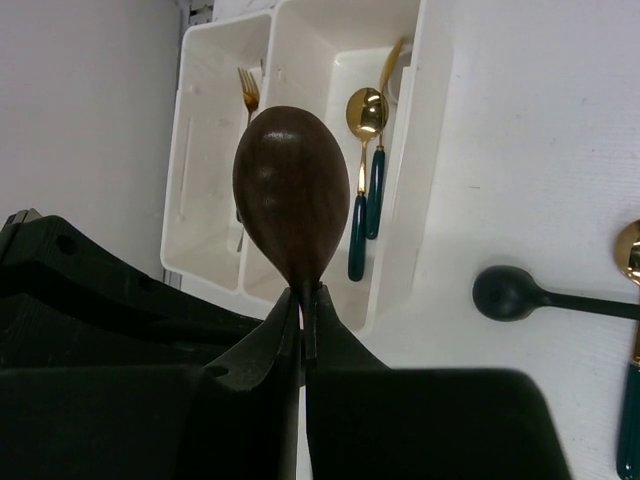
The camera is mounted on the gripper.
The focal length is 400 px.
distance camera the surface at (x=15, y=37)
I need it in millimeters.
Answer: The surface at (x=15, y=37) sits about 486 millimeters away.
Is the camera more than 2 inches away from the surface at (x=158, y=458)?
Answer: No.
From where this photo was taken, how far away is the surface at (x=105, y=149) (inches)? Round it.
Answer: Roughly 23 inches from the viewpoint.
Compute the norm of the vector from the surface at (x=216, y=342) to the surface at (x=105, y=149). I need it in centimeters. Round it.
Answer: I get 55 centimeters.
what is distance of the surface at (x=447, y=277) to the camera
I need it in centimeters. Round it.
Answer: Depth: 35 centimeters.
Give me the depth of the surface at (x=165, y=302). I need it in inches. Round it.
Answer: Around 6 inches.
